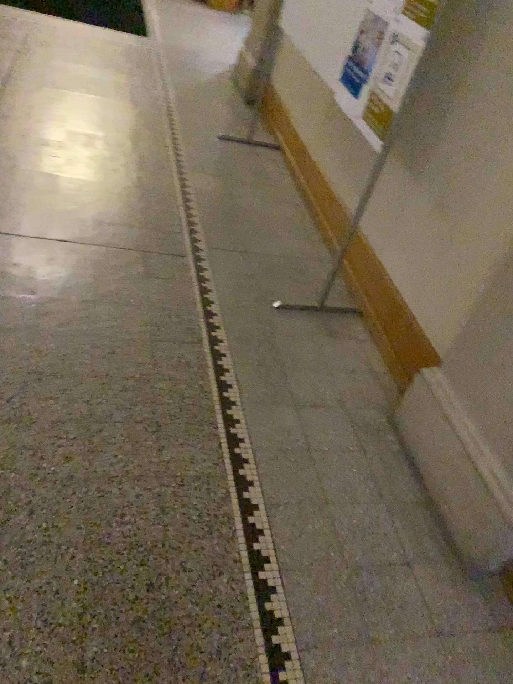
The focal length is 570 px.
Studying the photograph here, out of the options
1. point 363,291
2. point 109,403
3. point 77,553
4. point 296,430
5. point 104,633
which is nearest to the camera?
point 104,633

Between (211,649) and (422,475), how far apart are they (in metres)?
0.91

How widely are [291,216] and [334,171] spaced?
34cm

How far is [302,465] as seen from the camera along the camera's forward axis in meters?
1.81

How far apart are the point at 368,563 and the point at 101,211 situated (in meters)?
1.97

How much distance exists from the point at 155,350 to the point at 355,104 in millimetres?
1254

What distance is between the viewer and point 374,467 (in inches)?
74.2

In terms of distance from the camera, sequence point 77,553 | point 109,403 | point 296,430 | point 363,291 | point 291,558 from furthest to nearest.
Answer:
point 363,291, point 296,430, point 109,403, point 291,558, point 77,553

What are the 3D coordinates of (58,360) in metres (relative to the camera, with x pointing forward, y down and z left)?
(1.89, 0.09, 0.66)

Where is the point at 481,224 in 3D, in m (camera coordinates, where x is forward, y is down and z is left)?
(1.92, -0.37, -0.76)

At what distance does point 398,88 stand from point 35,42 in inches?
139

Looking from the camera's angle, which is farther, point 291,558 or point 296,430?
point 296,430

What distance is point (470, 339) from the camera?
1778 mm

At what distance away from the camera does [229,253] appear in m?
2.71

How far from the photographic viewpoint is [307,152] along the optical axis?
351 centimetres

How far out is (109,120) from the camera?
11.8 feet

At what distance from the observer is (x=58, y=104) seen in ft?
11.7

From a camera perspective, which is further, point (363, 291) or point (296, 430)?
point (363, 291)

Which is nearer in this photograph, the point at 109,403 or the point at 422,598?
the point at 422,598

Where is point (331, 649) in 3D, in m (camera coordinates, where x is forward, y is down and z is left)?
(1.39, 0.77, -0.19)

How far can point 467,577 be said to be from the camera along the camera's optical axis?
1.64m

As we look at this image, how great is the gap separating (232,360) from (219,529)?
0.71 m

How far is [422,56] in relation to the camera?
219 centimetres
